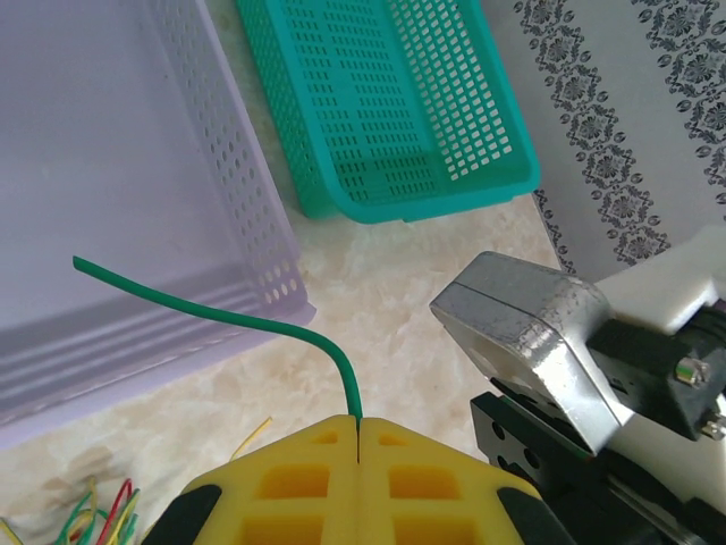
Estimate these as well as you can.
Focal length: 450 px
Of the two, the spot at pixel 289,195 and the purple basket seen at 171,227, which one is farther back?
The spot at pixel 289,195, I'd say.
